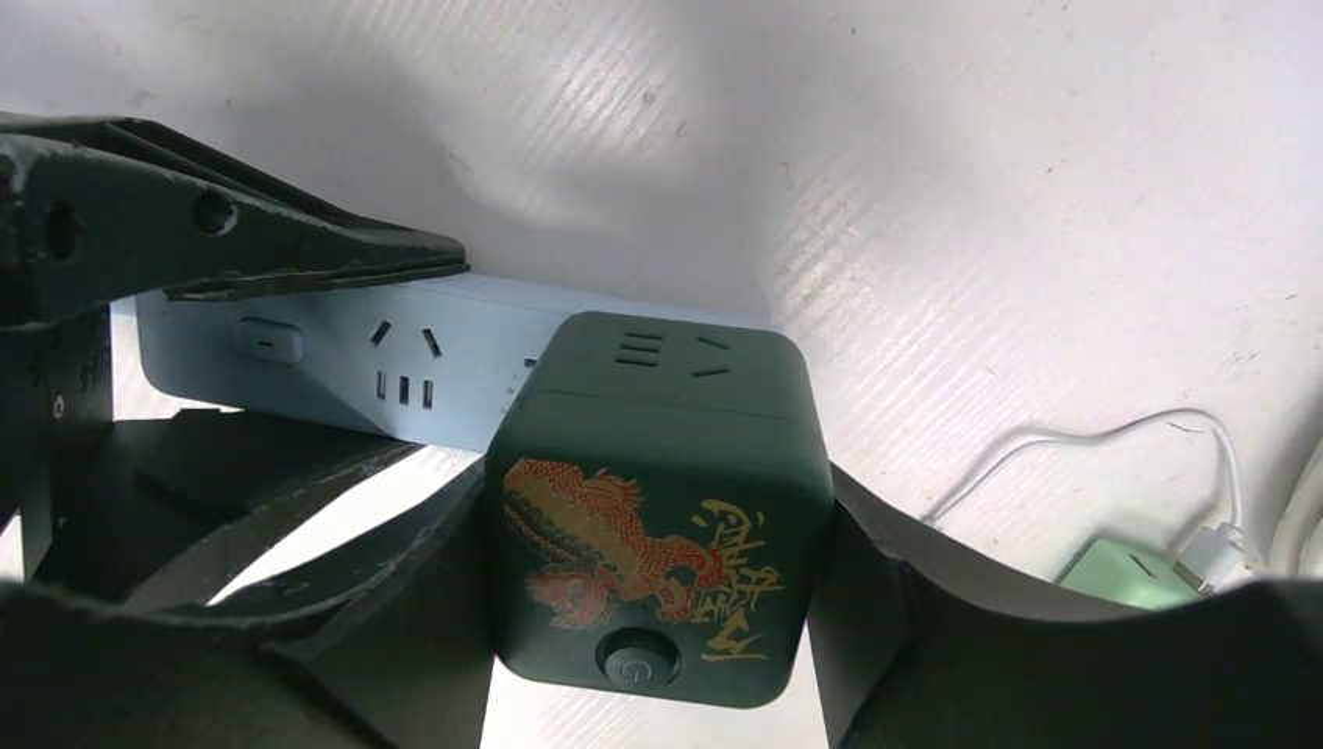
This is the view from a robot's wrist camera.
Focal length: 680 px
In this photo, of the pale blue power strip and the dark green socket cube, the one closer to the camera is the dark green socket cube.
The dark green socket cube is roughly 5.3cm across.
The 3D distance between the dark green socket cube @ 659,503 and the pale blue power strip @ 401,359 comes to 9.7cm.
